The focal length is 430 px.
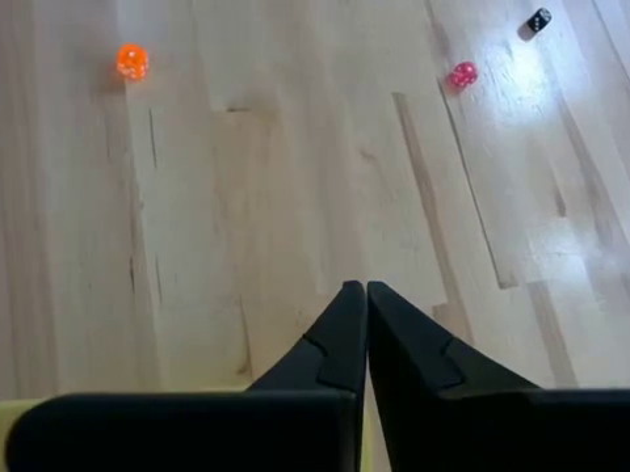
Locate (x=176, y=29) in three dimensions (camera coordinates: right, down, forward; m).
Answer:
(-0.087, -0.131, 0.272)

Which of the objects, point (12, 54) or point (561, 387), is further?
point (561, 387)

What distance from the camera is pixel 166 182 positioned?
9.66 inches

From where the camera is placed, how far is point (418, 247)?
0.283 meters

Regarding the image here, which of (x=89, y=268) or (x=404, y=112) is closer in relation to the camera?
(x=89, y=268)

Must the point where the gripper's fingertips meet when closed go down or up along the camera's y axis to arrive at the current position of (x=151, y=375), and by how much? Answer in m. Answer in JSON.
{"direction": "down", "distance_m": 0.052}

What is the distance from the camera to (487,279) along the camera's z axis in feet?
0.958

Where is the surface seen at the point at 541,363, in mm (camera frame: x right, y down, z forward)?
(156, 88, 287)

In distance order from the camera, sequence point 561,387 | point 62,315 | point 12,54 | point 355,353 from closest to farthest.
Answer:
point 355,353 → point 62,315 → point 12,54 → point 561,387

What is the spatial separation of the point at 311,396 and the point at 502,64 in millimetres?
389

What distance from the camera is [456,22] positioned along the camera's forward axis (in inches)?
13.78

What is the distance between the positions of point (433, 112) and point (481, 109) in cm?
4.6

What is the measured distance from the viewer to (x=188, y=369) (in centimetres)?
22.3

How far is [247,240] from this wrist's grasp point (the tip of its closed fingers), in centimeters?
15.3

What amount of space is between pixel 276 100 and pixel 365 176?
77mm

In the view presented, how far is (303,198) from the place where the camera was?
0.878 feet

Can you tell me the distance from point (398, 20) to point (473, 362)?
0.330 m

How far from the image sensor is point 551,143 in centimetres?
34.7

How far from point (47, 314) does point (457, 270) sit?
0.782 feet

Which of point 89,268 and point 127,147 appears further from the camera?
point 127,147

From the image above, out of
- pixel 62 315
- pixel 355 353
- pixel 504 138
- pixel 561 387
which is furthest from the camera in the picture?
pixel 504 138

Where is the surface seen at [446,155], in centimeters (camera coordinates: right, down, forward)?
(9.7, -5.9, 31.0)

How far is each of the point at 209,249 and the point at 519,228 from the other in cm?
22.3

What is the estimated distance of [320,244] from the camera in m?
0.263

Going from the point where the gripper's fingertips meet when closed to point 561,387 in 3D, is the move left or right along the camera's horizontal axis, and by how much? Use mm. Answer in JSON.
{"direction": "right", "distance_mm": 154}

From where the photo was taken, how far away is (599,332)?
12.19 inches

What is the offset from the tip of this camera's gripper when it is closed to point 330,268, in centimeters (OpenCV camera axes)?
(-0.6, 0.2, 15.2)
